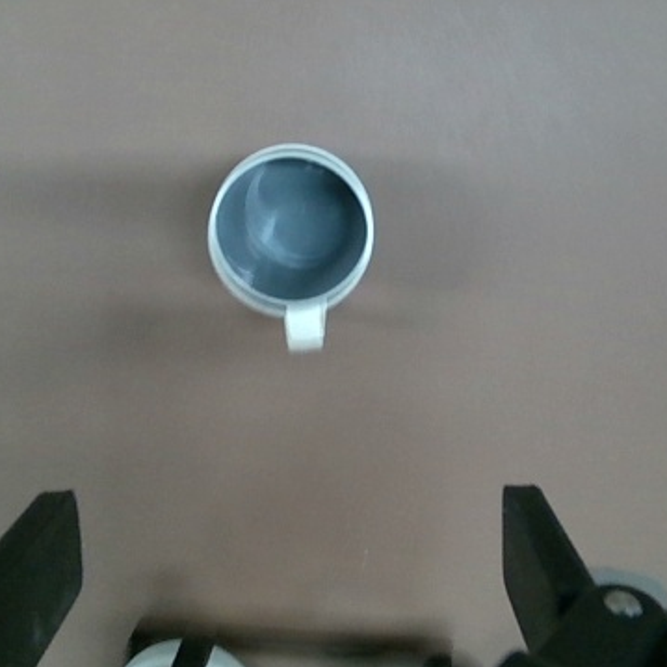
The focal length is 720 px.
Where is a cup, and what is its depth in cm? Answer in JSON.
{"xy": [290, 235], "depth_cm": 44.0}
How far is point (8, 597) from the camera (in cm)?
11.8
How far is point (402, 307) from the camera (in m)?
0.452
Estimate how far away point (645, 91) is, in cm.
42.8
